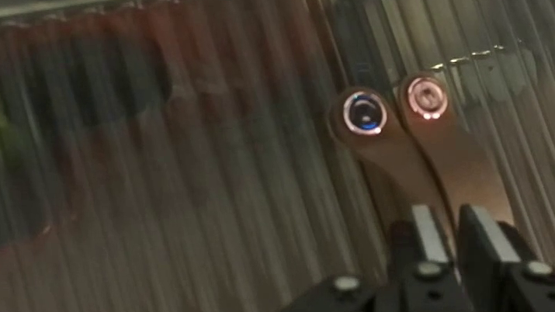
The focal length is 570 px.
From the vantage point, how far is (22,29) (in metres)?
0.187

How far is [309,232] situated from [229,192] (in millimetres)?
29

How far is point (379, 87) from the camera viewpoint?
0.667 feet

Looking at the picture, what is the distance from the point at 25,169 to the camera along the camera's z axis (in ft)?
0.584

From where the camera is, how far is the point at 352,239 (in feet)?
0.613

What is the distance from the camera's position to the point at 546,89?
0.219m

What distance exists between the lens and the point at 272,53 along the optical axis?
0.200m

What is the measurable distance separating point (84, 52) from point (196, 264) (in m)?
0.075

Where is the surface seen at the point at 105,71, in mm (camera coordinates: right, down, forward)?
(-54, -27, 189)

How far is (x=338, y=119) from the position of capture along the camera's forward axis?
0.619 ft

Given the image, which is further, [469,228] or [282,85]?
[282,85]

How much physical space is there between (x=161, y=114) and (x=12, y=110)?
42mm

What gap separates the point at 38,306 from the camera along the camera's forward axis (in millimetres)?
169

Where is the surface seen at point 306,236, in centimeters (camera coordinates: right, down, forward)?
(1.0, 2.7, 18.7)

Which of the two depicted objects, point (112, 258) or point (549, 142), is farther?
point (549, 142)

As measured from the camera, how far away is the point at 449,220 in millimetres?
172

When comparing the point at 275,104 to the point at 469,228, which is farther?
the point at 275,104

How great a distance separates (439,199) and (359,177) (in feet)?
0.098

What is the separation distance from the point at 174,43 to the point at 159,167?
42 millimetres

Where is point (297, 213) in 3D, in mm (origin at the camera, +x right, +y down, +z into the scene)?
(7, 19, 189)

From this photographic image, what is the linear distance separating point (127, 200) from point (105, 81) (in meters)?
0.039
